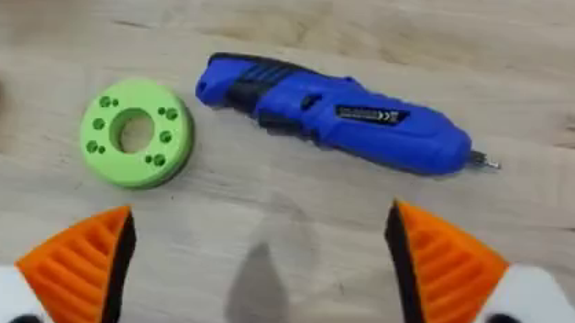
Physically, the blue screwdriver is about 221mm in length.
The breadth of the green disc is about 90mm.
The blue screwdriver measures 49mm across.
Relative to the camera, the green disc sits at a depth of 404mm.
